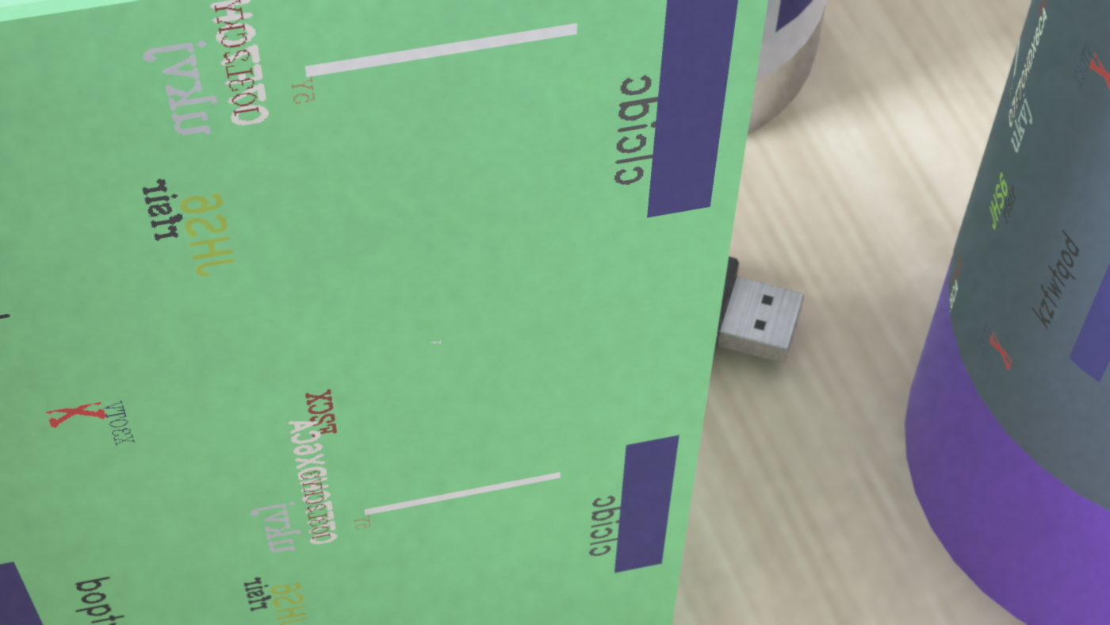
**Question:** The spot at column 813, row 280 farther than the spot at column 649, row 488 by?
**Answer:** ~8.6 centimetres.

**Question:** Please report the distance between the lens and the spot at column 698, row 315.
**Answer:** ~22.1 centimetres.

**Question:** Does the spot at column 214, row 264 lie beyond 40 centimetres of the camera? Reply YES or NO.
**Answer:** NO.

